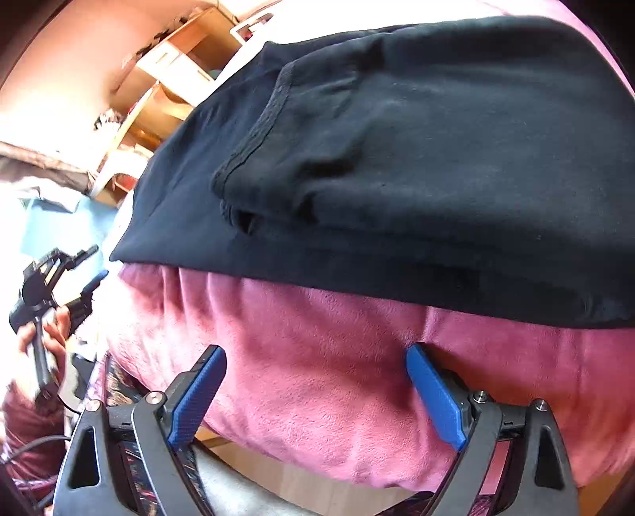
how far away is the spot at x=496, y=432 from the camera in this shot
Looking through the camera, the spot at x=496, y=432 is about 4.5 centimetres away.

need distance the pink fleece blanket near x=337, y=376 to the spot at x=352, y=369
The estimated distance from the spot at x=352, y=369 to the pink fleece blanket near x=337, y=376 is 0.8 centimetres.

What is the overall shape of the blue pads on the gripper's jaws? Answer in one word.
Rectangular

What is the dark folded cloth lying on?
A pink, fuzzy blanket

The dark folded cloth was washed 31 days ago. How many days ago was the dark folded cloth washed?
The dark folded cloth was washed 31 days ago.

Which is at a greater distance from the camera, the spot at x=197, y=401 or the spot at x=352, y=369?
Depth comparison of the spot at x=197, y=401 and the spot at x=352, y=369: the farther is the spot at x=352, y=369.

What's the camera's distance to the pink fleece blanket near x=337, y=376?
From the viewpoint of this photo, the pink fleece blanket near x=337, y=376 is 10.8 centimetres away.

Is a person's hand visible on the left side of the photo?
Yes, a hand is visible.

